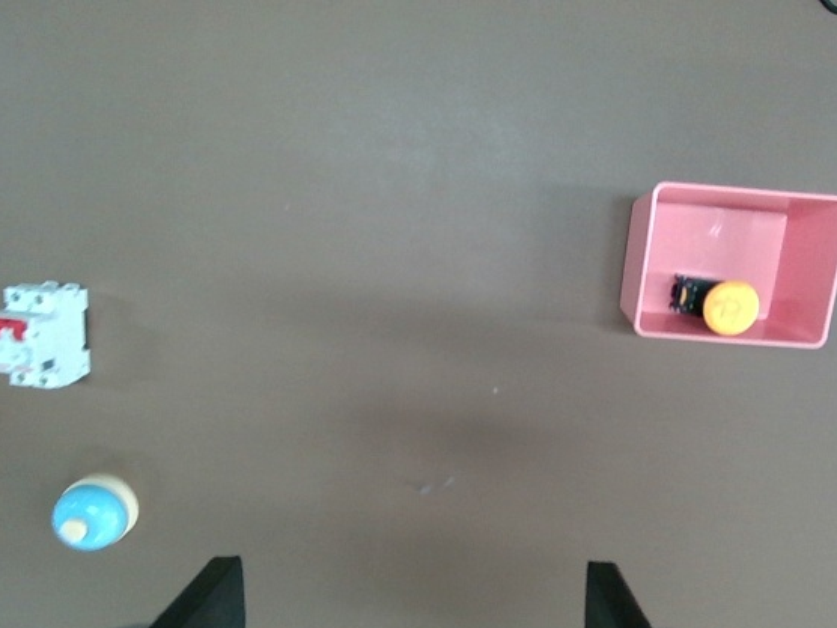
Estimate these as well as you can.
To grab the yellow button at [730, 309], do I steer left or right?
That's right.
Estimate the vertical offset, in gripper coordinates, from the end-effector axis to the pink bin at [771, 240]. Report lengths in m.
It's 0.124 meters up in the gripper's frame.
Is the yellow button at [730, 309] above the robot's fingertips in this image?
Yes.
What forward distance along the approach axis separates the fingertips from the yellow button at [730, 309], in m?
The yellow button at [730, 309]: 0.251 meters.
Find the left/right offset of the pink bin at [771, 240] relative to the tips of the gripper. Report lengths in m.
Close to 0.270 meters to the right.
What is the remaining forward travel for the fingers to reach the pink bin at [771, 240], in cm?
About 32.4 centimeters.
